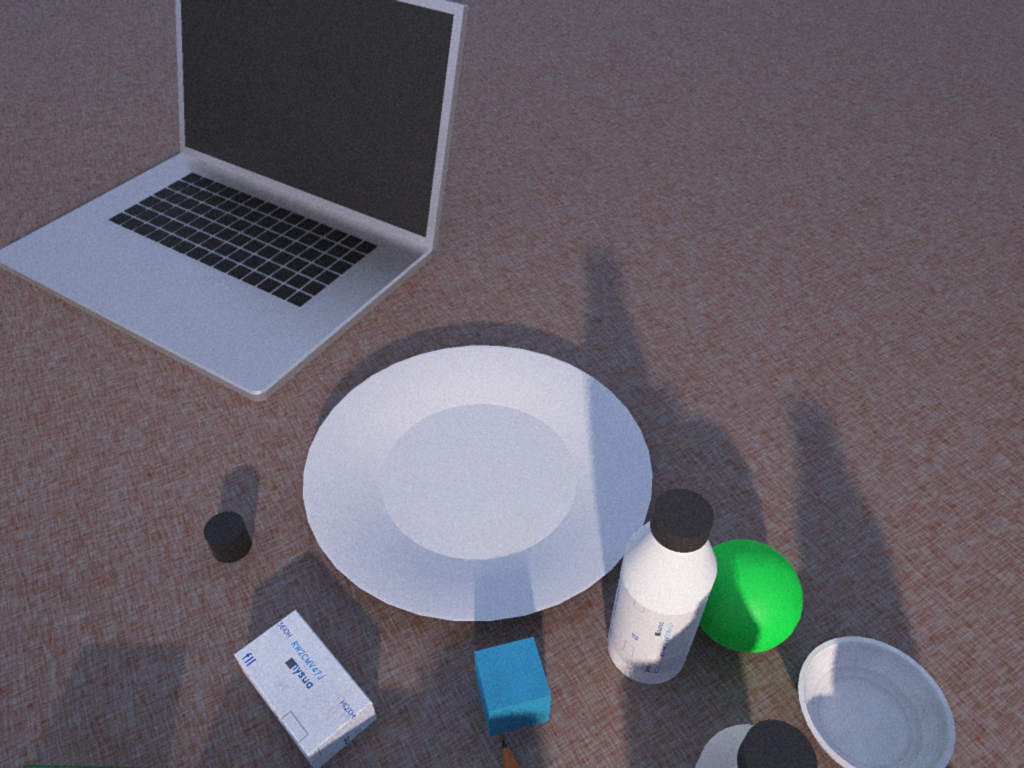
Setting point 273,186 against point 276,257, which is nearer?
point 276,257

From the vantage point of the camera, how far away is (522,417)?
61.5cm

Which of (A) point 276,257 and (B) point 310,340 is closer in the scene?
(B) point 310,340

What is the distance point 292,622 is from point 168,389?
0.884ft

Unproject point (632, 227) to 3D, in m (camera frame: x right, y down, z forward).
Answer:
(0.127, -0.164, 0.812)

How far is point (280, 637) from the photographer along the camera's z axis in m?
0.46

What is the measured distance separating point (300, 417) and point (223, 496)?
3.48 inches

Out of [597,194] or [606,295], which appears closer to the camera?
[606,295]

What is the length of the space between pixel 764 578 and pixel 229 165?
0.72 meters

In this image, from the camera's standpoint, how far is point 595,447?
1.923 ft

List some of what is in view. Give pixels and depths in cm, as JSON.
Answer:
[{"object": "box", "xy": [306, 688], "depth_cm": 44.0}, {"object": "ball", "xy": [752, 597], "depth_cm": 44.1}]

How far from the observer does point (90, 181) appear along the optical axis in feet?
2.86

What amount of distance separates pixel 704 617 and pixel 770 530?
11.7 centimetres

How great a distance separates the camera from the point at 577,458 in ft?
1.92

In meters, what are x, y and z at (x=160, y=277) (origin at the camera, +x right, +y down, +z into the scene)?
(-0.331, -0.100, 0.728)

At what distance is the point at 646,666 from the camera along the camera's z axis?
1.483ft

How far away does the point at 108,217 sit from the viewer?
0.80 metres

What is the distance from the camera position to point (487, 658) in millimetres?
441
